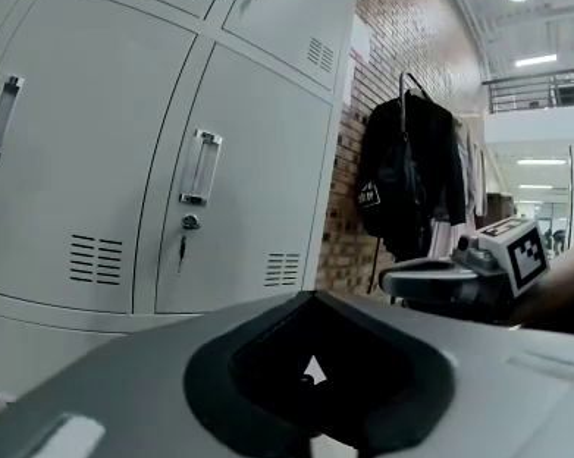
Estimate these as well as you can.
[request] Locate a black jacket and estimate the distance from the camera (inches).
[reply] [410, 175], 30.0 in
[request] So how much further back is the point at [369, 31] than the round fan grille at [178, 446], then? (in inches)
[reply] I can't answer that: there isn't a round fan grille in the photo.
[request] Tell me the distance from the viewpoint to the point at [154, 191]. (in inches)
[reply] Looks like 10.8 in.
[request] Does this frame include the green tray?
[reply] Nope.
